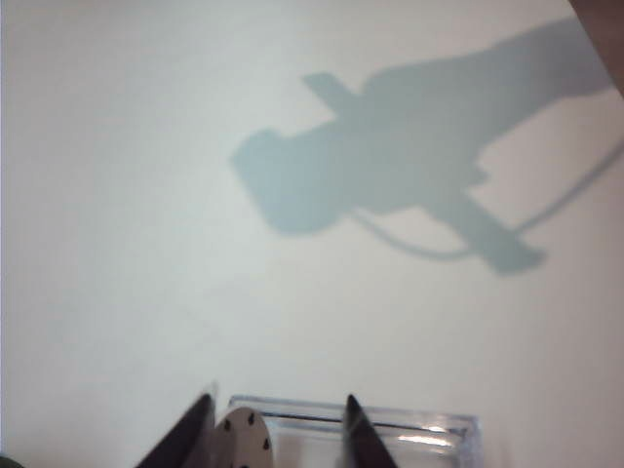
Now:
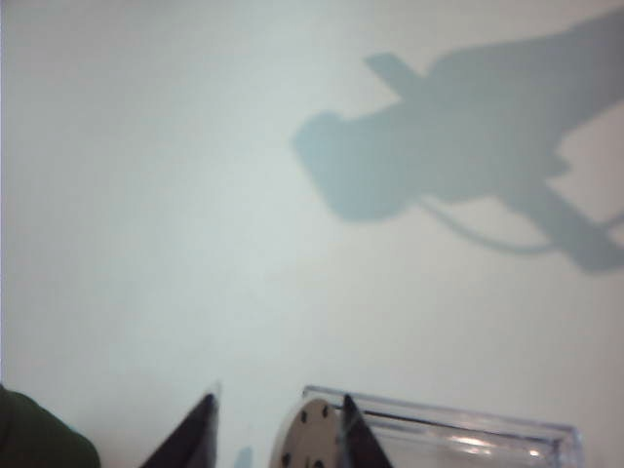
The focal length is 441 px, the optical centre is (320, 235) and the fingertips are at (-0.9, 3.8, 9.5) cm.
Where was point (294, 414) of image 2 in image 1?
[218, 423]
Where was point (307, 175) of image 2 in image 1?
[246, 191]
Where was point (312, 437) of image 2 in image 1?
[237, 444]
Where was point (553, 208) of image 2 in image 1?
[471, 216]
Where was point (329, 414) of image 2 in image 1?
[255, 422]
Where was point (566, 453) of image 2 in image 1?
[469, 441]
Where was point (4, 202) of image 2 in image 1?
out of view
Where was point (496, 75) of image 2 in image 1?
[425, 92]
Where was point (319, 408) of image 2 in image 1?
[244, 416]
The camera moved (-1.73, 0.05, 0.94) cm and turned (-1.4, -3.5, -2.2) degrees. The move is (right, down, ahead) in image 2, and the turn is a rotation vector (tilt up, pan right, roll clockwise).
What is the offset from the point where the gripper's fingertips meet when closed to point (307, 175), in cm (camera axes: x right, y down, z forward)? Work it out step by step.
In image 1: (246, 191)
Lens distortion: small
Without the rotation = (246, 191) rotated by (1.4, 3.5, 2.2) degrees = (275, 178)
Disparity in x = 275 - 307 = -32 px
Pixels from centre = 275 - 320 = -45 px
Depth = (focal length · move right - pixels from centre · move ahead) / disparity = (441 · (-1.73) - (-45) · 0.94) / (-32) = (-762.93 - (-42.3)) / (-32) = -720.63 / (-32) = 22.5 cm
Right of the camera = (x - centre x) · depth / focal length = (307 - 320) · 22.5 / 441 = -0.7 cm
Down from the camera = (y - centre y) · depth / focal length = (175 - 235) · 22.5 / 441 = -3.1 cm
Offset = (right, down, depth) - fingertips = (-0.7, -3.1, 22.5) - (-0.9, 3.8, 9.5) = (0.2, -6.9, 13.0) cm
If I closed now, would that point be between the fingertips? no
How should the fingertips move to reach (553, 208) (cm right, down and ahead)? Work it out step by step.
In image 1: (471, 216)
Lens distortion: small
Without the rotation = (471, 216) rotated by (1.4, 3.5, 2.2) degrees = (503, 211)
Disparity in x = 503 - 553 = -50 px
Pixels from centre = 503 - 320 = 183 px
Depth = (focal length · move right - pixels from centre · move ahead) / disparity = (441 · (-1.73) - 183 · 0.94) / (-50) = (-762.93 - 172.02) / (-50) = -934.95 / (-50) = 18.7 cm
Right of the camera = (x - centre x) · depth / focal length = (553 - 320) · 18.7 / 441 = 9.9 cm
Down from the camera = (y - centre y) · depth / focal length = (208 - 235) · 18.7 / 441 = -1.1 cm
Offset = (right, down, depth) - fingertips = (9.9, -1.1, 18.7) - (-0.9, 3.8, 9.5) = (10.8, -4.9, 9.2) cm
If I closed now, would that point be between the fingertips? no
